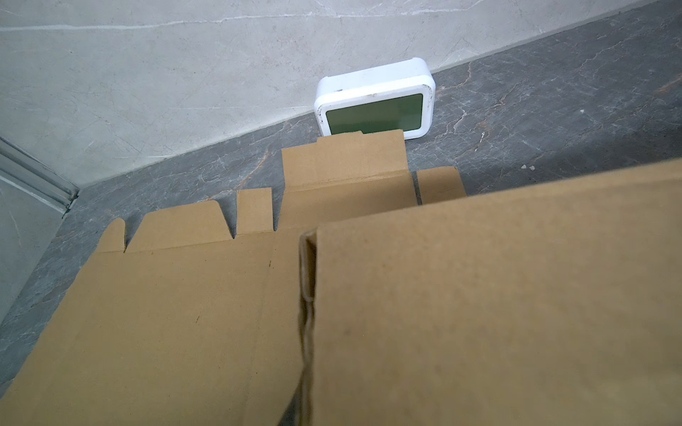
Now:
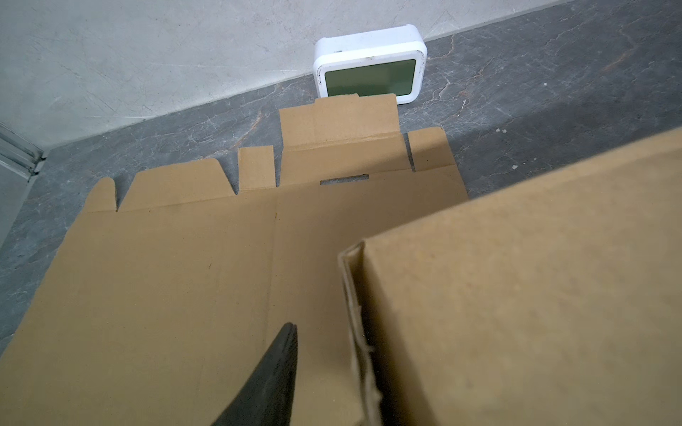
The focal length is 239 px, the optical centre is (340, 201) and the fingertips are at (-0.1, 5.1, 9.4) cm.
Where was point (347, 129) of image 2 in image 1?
[350, 168]
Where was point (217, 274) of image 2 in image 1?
[203, 329]
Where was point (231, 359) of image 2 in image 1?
out of view
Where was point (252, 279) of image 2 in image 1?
[237, 338]
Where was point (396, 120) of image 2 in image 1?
[404, 157]
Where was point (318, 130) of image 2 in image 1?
[320, 169]
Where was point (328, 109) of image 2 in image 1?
[330, 148]
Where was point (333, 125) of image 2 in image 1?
[336, 164]
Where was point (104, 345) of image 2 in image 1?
[85, 403]
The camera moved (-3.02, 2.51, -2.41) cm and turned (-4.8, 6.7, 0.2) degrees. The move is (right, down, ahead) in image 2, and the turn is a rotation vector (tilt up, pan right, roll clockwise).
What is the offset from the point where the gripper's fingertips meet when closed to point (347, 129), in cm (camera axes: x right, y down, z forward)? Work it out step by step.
In image 1: (350, 168)
Lens distortion: small
Without the rotation = (350, 168) rotated by (4.8, -6.7, -0.2) degrees = (322, 147)
Parallax in x = 322 - 347 = -25 px
Pixels from centre = 322 - 340 = -18 px
Depth = (focal length × move right - pixels from centre × move ahead) / parallax = (239 × (-3.02) - (-18) × (-2.41)) / (-25) = (-721.78 - 43.38) / (-25) = -765.16 / (-25) = 30.6 cm
Right of the camera ≈ 0.8 cm
Down from the camera ≈ -8.6 cm
Offset = (right, down, depth) - fingertips = (0.8, -8.6, 30.6) - (-0.1, 5.1, 9.4) = (0.9, -13.7, 21.2) cm
Between the fingers? no
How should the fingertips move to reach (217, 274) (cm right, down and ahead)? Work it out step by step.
In image 1: (203, 329)
Lens distortion: small
Without the rotation = (203, 329) rotated by (4.8, -6.7, -0.2) degrees = (170, 313)
Parallax in x = 170 - 217 = -47 px
Pixels from centre = 170 - 340 = -170 px
Depth = (focal length × move right - pixels from centre × move ahead) / parallax = (239 × (-3.02) - (-170) × (-2.41)) / (-47) = (-721.78 - 409.7) / (-47) = -1131.48 / (-47) = 24.1 cm
Right of the camera ≈ -12.5 cm
Down from the camera ≈ 6.8 cm
Offset = (right, down, depth) - fingertips = (-12.5, 6.8, 24.1) - (-0.1, 5.1, 9.4) = (-12.4, 1.7, 14.7) cm
Between the fingers? no
